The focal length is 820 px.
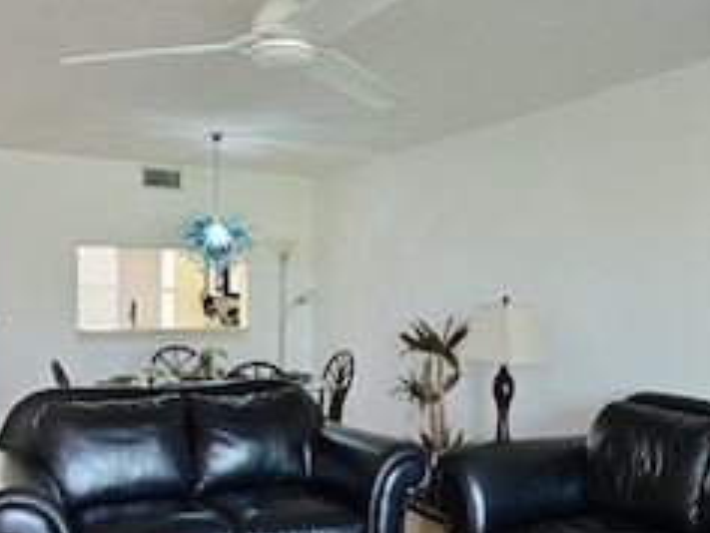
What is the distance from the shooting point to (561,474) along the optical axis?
3.46 metres

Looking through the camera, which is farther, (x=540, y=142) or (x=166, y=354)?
(x=166, y=354)

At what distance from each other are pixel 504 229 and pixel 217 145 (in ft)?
7.64

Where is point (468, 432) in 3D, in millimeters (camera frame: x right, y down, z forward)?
(762, 1105, 5301)

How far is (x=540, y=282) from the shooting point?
4.78 metres

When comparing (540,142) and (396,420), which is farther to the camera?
(396,420)

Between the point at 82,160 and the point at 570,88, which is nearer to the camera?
the point at 570,88

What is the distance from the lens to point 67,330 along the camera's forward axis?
22.4ft

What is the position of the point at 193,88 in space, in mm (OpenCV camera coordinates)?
(-853, -943, 4462)

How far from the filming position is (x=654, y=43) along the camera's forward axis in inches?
139

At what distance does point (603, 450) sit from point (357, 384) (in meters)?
3.67

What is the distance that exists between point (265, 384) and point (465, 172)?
213 centimetres

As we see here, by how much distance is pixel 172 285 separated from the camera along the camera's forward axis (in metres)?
7.25

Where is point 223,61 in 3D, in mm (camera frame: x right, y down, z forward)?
(-608, -955, 3915)

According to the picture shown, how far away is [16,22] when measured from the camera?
3412 mm

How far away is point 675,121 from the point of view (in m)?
3.93

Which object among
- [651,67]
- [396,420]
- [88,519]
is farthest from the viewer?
[396,420]

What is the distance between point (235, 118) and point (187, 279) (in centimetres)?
246

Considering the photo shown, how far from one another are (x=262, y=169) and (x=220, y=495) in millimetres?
4113

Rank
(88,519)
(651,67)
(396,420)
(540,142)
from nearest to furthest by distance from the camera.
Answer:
(88,519) → (651,67) → (540,142) → (396,420)

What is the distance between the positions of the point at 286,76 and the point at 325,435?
181 cm

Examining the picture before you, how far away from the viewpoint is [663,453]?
10.6 feet

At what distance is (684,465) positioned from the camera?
314 centimetres
